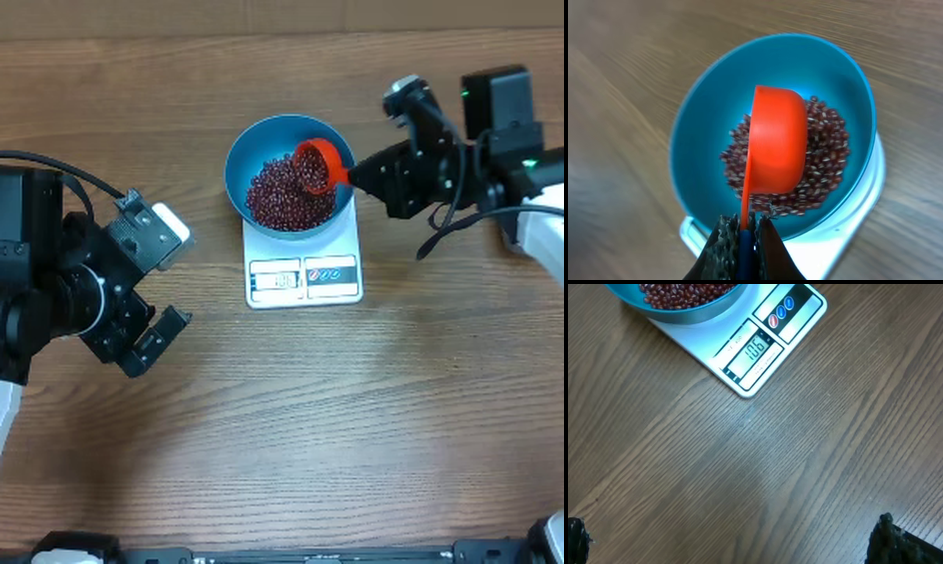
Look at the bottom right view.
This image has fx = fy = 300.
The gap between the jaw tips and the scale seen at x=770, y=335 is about 289 mm.
